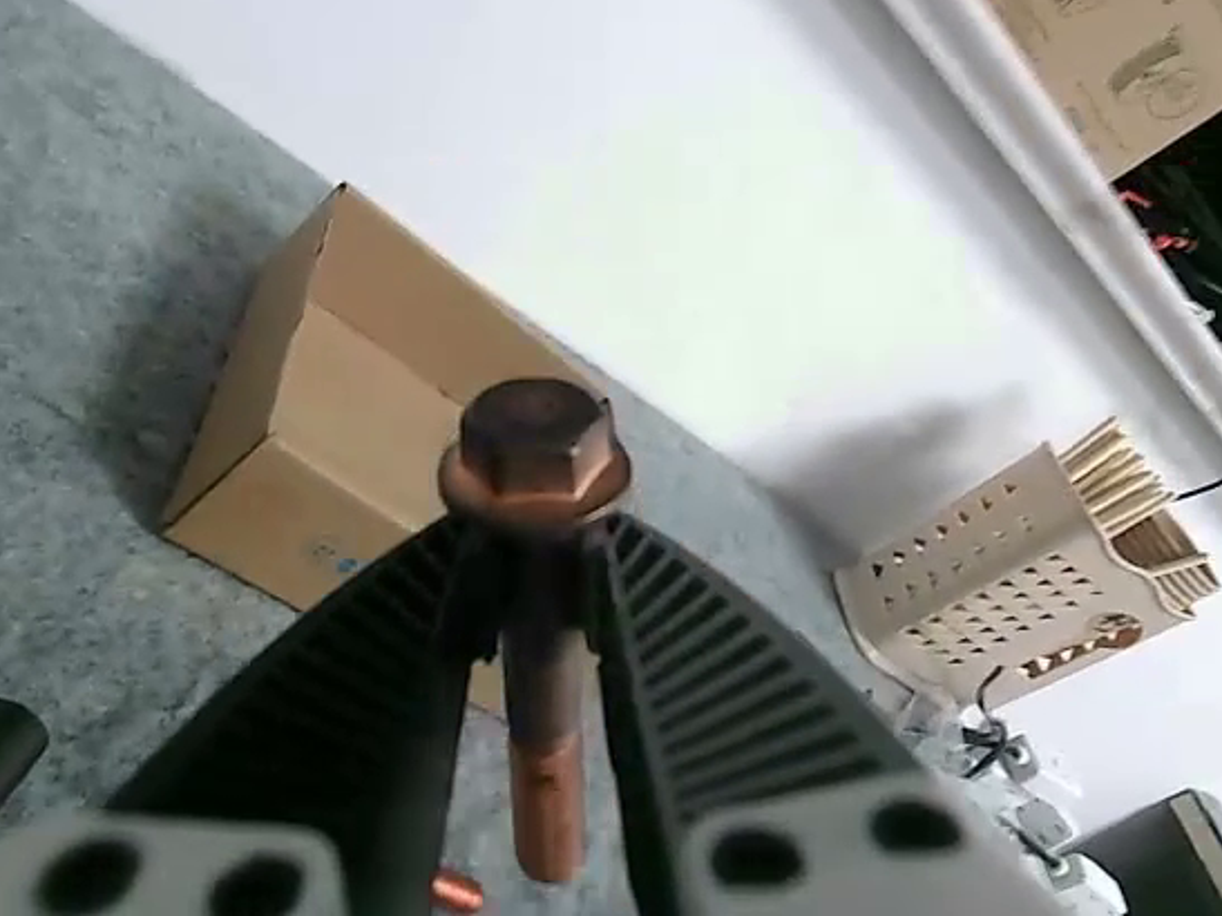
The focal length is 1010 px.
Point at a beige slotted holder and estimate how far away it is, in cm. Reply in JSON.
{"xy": [1060, 564], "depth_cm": 58.8}
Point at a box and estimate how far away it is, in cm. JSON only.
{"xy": [365, 340], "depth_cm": 41.9}
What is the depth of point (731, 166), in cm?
50.6
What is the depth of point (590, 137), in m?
0.49
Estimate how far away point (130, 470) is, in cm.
29.3
